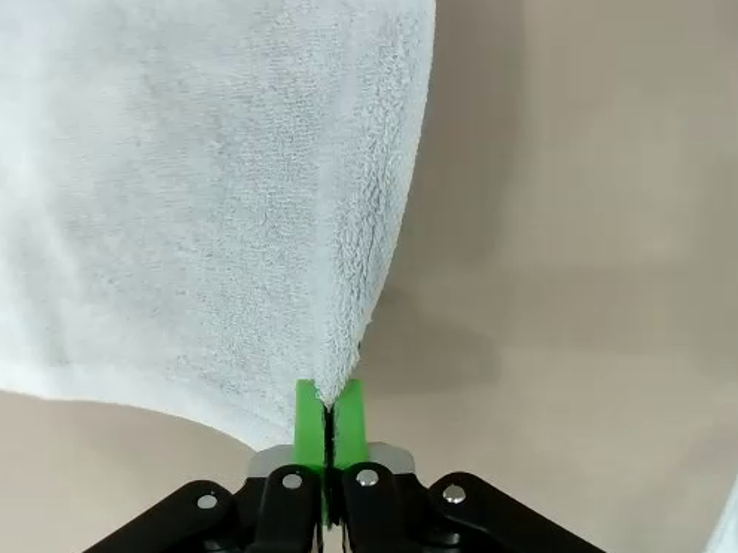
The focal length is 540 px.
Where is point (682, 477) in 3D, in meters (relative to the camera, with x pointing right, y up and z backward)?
(0.153, -0.097, -0.218)

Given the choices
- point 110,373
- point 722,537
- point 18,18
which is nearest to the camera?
point 18,18

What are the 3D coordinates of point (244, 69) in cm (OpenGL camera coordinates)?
(-4.2, 7.1, -17.2)

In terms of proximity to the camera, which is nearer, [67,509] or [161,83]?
[161,83]

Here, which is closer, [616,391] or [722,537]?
[616,391]

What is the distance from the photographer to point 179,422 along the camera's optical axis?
22.7cm

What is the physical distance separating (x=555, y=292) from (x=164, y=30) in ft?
0.560

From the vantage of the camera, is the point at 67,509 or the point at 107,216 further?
the point at 67,509

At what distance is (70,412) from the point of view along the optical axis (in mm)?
233

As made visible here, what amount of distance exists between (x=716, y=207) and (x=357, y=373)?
0.508 feet

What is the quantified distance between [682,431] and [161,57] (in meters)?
0.264

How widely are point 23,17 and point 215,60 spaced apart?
0.090 meters

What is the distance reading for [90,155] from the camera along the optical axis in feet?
0.612

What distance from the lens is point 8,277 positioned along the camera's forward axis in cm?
20.9

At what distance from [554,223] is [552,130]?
0.108 feet

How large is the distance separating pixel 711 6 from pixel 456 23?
0.098 m

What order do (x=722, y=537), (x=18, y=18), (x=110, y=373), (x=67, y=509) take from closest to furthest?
(x=18, y=18) → (x=110, y=373) → (x=67, y=509) → (x=722, y=537)

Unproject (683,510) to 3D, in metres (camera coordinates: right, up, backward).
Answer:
(0.162, -0.119, -0.225)

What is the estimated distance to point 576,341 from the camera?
0.198 metres

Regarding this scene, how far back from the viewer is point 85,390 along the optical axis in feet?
0.743

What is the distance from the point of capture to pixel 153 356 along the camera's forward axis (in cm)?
21.6

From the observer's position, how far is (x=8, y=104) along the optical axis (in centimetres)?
18.0

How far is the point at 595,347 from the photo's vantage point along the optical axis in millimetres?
198
